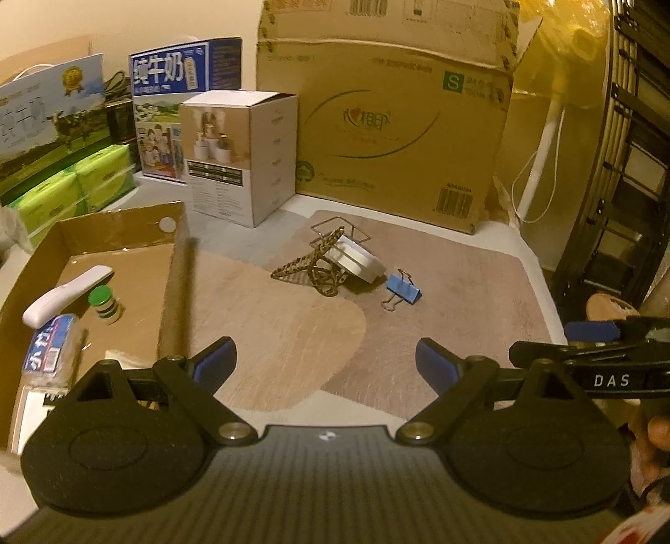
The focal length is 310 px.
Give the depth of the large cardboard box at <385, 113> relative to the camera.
16.0 in
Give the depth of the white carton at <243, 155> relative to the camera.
14.7 in
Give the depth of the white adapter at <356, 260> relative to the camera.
12.8 in
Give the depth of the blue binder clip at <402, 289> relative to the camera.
13.7 in
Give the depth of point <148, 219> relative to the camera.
14.3 in
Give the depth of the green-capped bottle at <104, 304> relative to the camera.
10.3 in
